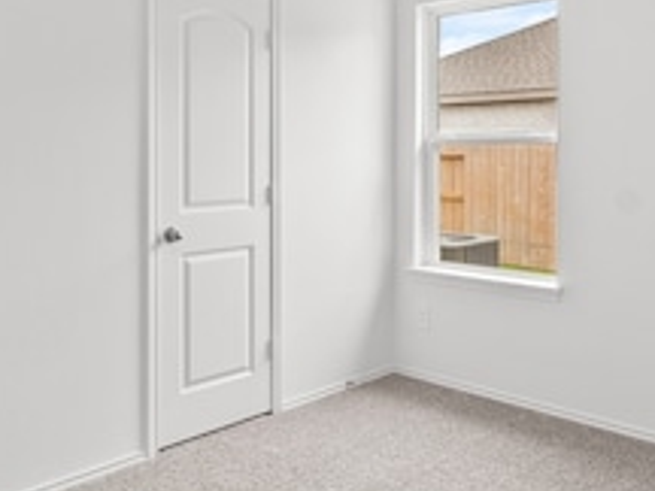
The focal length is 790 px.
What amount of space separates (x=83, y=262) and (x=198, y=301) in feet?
1.84

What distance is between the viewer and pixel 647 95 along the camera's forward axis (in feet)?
10.2

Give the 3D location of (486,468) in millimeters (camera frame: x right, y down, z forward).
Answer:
(619, 835, 3024)

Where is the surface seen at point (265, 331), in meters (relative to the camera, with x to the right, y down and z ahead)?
(-0.26, 0.38, 3.64)

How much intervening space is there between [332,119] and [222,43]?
0.71m

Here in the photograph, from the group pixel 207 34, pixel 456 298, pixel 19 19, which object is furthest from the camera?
pixel 456 298

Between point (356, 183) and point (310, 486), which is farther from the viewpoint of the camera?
point (356, 183)

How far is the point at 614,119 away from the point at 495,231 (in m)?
0.91

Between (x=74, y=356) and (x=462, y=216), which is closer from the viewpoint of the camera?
(x=74, y=356)

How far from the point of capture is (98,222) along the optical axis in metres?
3.01

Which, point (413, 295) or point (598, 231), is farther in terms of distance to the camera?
point (413, 295)

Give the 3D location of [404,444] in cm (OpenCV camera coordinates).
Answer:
(33, 80, 328)

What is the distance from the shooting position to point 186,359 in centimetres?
336

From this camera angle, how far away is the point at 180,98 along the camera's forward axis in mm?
3233

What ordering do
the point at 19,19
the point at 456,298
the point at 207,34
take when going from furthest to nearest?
1. the point at 456,298
2. the point at 207,34
3. the point at 19,19

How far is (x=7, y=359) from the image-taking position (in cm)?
283

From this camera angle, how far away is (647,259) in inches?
125

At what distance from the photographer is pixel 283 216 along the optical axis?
3651mm

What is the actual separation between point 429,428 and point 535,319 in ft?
2.32

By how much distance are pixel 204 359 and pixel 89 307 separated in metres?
0.60

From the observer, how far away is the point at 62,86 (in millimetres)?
2869

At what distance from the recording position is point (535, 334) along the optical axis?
362cm

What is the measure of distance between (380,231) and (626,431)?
5.05 ft
